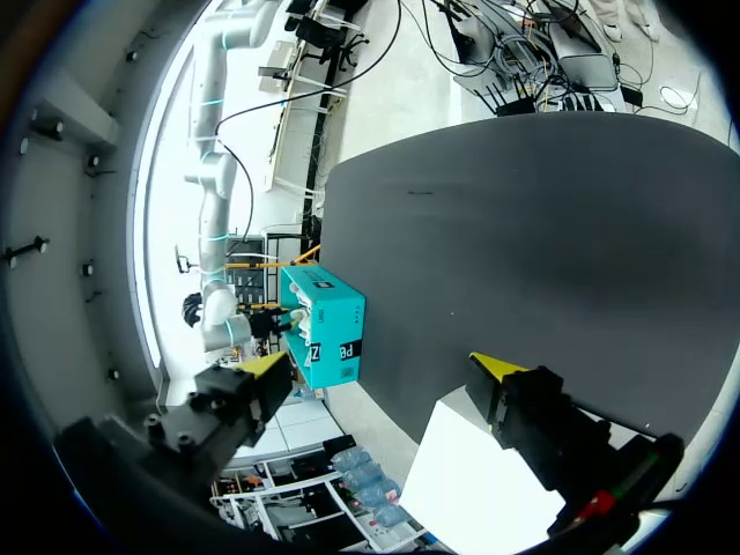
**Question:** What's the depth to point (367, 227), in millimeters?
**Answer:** Around 658 mm.

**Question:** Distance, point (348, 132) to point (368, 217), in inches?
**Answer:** Around 91.9 in.

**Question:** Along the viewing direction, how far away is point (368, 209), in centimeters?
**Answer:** It's 65.1 cm away.

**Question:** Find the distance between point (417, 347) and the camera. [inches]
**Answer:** Depth: 19.5 in.

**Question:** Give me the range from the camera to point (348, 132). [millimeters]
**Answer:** It's 2458 mm away.

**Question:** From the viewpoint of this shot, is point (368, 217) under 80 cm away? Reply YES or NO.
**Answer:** YES

